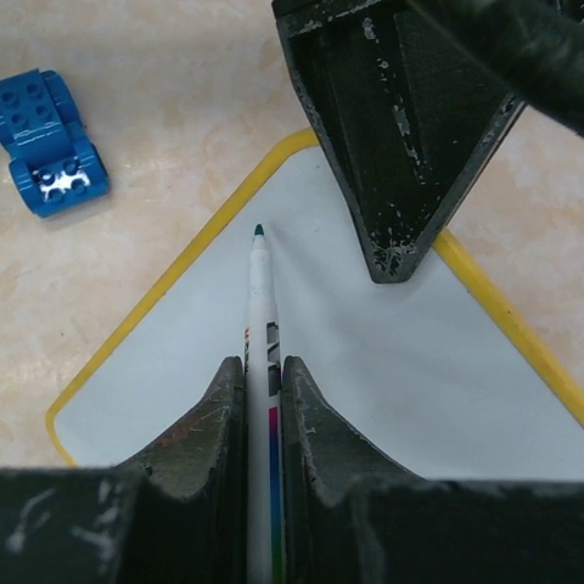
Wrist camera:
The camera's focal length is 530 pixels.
To slide the blue plastic brick car to the nearest side edge of the photo, which way should it move, left or right?
left
Swinging the camera to the right, is the blue plastic brick car lost from view earlier or later than the middle of the current shot?
earlier
